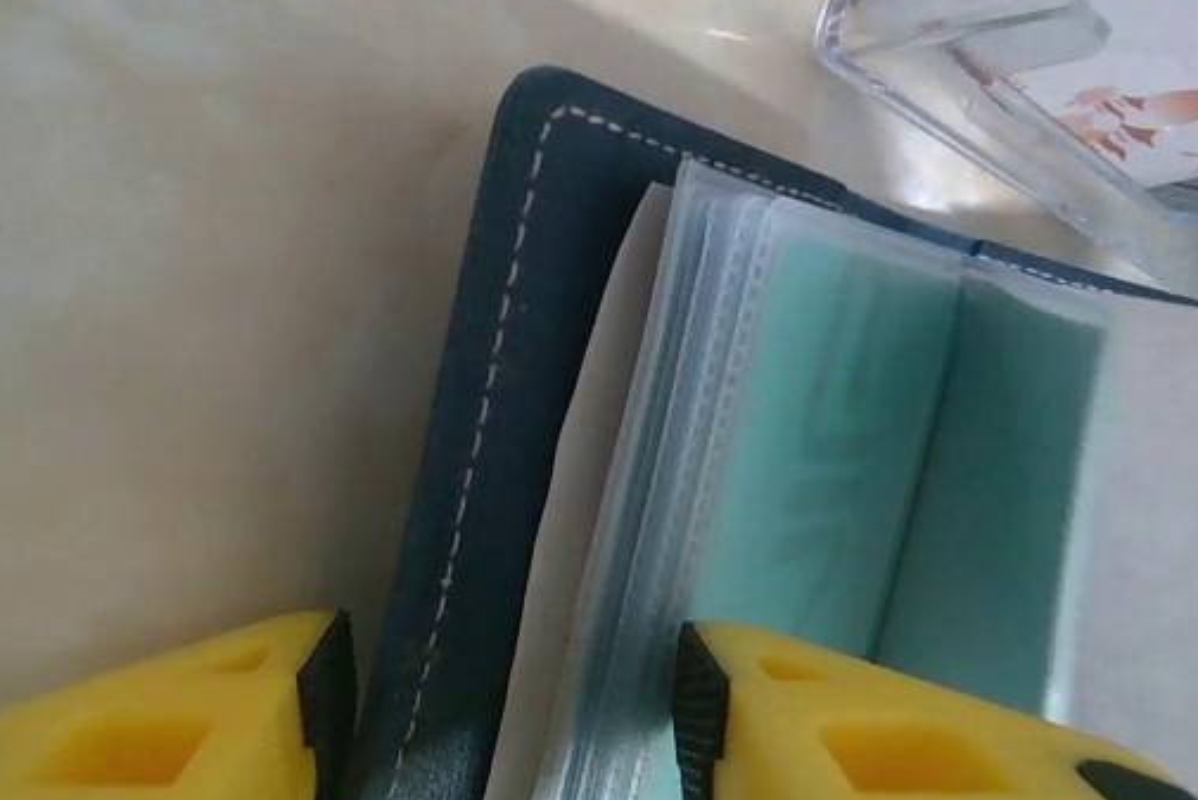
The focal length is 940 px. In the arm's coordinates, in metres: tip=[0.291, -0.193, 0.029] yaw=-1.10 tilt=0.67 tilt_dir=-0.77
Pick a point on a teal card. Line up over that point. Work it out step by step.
Teal card: pixel (833, 456)
Going straight down, the gripper lands at: (516, 662)
Error right in the image ≈ 0.045 m
Error up in the image ≈ 0.012 m
Image right, in the arm's axes = (cos(yaw), sin(yaw)) = (cos(-1.10), sin(-1.10)) = (0.454, -0.891)
Image up, in the arm's axes = (-sin(yaw), cos(yaw)) = (0.891, 0.454)
Move = error right × image right + error up × image up = 0.045 × (0.454, -0.891) + 0.012 × (0.891, 0.454) = (0.031, -0.035) m
New position = tip + move = (0.291, -0.193) + (0.031, -0.035) = (0.322, -0.228) m
Distance to move = √(0.031² + (-0.035)²) = 0.047 m
Lined up before moving (within 0.02 m)? 0.047 ≥ 0.02, so no
